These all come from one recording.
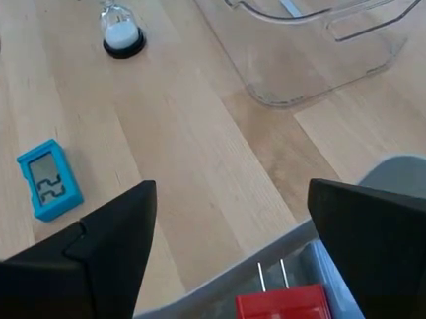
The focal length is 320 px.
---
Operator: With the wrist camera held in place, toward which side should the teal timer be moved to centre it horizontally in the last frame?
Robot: Right
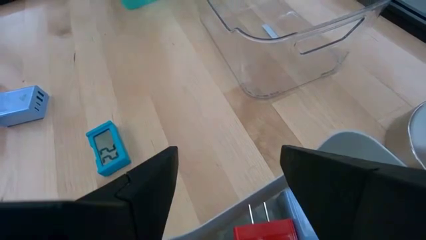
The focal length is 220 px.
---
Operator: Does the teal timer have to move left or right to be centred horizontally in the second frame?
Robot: Right
